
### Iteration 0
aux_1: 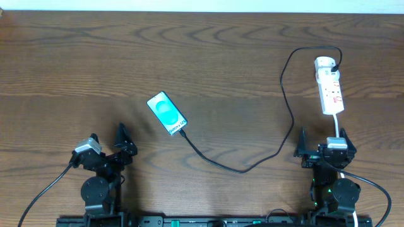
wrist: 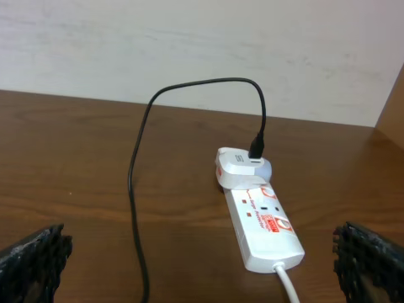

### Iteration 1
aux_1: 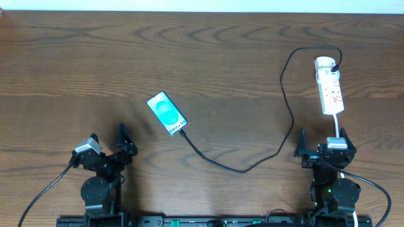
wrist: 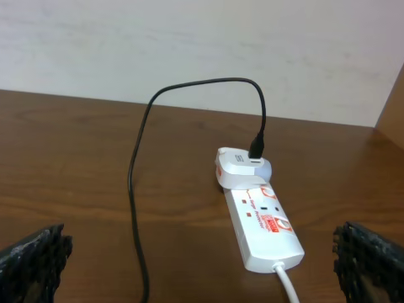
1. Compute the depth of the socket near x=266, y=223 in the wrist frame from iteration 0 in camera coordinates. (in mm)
About 303 mm from the camera.
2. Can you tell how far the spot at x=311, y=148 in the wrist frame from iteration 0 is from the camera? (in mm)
Close to 526 mm.
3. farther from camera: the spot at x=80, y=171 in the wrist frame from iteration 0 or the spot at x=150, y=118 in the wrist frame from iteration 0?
The spot at x=150, y=118 in the wrist frame from iteration 0 is the farther one.
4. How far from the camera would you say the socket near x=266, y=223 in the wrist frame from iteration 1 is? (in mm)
Roughly 303 mm.
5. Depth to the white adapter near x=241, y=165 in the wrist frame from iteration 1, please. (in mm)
I'd estimate 338 mm.
